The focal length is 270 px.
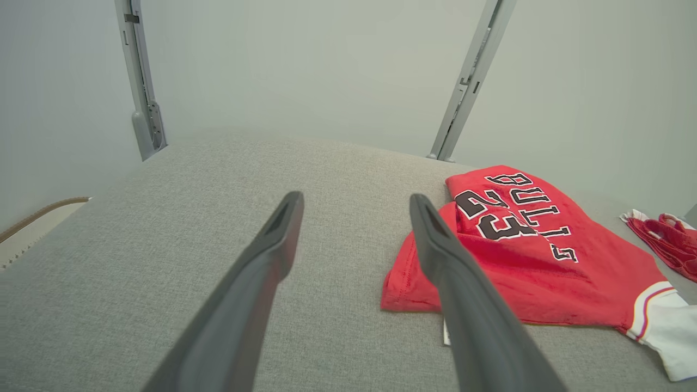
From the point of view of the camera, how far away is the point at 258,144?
19.01 inches

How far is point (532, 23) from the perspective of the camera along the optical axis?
0.708m

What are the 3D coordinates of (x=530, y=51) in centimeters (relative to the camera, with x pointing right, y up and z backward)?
(52.6, 39.2, -74.5)

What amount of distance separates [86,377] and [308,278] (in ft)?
0.602

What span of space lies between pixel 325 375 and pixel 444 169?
0.423 metres

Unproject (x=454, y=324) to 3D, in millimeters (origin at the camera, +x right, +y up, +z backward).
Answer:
(27, -35, -67)

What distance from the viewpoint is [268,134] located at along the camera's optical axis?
0.534 metres

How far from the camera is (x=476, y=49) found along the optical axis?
2.478 feet

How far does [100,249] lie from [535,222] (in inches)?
20.44

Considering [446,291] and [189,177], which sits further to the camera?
[189,177]

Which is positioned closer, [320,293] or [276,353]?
[276,353]

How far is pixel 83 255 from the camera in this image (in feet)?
0.814

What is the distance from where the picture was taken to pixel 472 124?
2.857ft

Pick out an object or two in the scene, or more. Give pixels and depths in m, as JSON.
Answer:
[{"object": "garment", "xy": [544, 271], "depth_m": 0.307}]

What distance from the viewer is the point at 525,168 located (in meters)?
0.923

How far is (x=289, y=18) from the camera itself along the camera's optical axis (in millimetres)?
743

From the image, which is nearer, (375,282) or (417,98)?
(375,282)

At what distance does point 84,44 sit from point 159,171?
1.577ft
